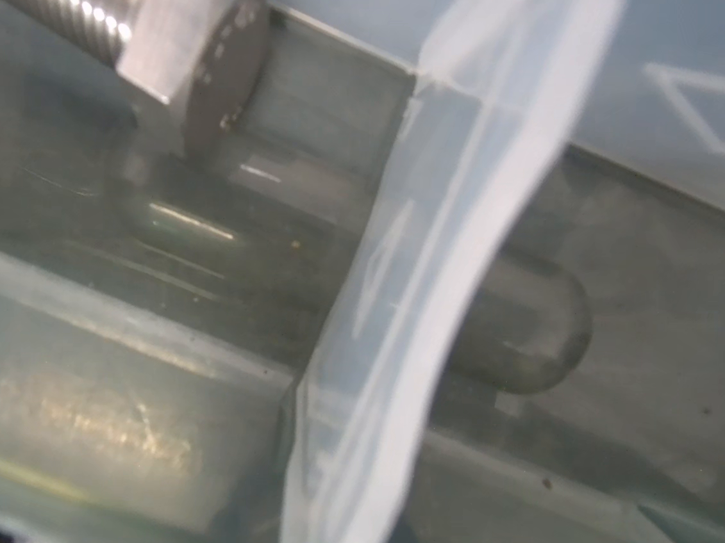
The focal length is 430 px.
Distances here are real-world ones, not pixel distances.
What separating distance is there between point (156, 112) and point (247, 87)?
0.020m

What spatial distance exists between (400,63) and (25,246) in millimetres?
77

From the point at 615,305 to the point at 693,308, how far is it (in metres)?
0.016

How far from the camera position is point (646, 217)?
0.305 feet

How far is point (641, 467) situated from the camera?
101 millimetres

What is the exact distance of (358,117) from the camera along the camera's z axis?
0.263 feet

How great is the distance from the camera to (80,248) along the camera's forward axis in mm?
76

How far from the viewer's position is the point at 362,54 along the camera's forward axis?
0.257ft

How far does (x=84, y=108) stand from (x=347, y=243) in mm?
54

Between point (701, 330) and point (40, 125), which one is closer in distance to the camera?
point (40, 125)

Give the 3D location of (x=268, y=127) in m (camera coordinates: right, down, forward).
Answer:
(-0.018, -0.024, 0.078)

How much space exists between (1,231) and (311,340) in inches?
2.49

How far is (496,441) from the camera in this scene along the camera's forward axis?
0.313 ft

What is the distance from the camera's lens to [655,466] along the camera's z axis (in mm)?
102

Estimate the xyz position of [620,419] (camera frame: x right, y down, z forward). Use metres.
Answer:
(0.052, 0.029, 0.099)

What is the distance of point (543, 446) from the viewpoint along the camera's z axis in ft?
0.319

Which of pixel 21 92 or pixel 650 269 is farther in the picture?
pixel 650 269

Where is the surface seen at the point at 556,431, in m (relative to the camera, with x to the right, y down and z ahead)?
(0.039, 0.032, 0.097)

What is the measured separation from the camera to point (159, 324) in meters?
0.080

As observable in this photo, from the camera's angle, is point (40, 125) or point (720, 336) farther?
point (720, 336)

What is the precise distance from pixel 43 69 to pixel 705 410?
0.144 m
